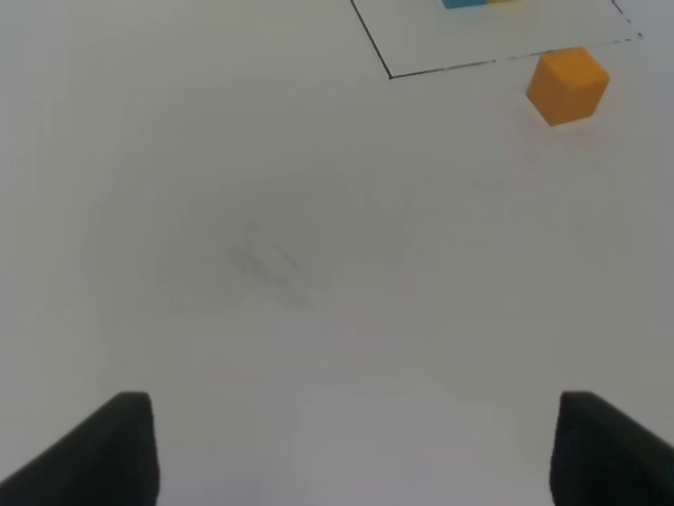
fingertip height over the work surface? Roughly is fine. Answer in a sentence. The drop is 226 mm.
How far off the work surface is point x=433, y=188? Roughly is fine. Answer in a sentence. Its height is 0 mm.
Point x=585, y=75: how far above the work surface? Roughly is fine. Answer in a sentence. Its height is 38 mm.
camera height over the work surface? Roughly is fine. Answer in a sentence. It's 345 mm up.
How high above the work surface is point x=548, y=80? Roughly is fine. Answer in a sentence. It's 28 mm up.
